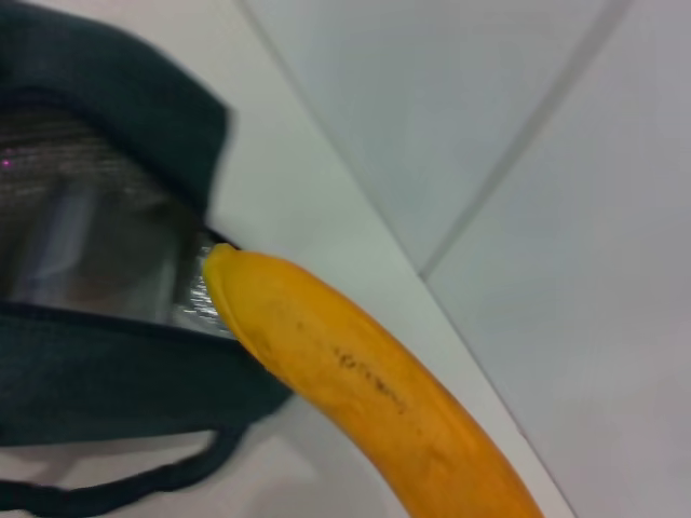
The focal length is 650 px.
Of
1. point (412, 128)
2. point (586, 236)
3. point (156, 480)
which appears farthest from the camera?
point (412, 128)

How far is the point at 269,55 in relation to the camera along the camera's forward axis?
1.907 ft

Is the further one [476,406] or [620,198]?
[476,406]

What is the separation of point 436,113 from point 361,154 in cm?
10.2

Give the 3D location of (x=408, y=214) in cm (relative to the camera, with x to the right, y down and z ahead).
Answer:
(4.4, -3.7, 51.0)

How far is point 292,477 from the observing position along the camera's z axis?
1.261 feet

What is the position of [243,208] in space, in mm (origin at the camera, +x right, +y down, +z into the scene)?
(-82, -39, 489)

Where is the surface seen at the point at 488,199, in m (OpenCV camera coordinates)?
(0.091, -0.041, 0.437)

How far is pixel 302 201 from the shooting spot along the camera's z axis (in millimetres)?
519

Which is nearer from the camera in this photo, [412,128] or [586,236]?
[586,236]

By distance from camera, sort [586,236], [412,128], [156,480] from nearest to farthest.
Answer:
[156,480] → [586,236] → [412,128]

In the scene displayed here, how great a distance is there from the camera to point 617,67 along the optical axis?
329mm

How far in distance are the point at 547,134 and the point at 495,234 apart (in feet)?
0.281

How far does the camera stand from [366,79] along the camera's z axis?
1.591 ft

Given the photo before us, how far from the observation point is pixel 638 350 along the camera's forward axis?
38.2 centimetres

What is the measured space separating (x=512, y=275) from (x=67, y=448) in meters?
0.291

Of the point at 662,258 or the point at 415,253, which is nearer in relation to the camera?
the point at 662,258

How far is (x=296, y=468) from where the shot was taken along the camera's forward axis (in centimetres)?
38.7

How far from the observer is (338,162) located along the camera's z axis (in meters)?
0.554

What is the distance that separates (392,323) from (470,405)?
8.2cm

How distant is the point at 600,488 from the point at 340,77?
0.350 m

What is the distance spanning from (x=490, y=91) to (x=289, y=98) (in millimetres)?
228

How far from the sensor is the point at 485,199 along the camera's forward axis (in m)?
0.438
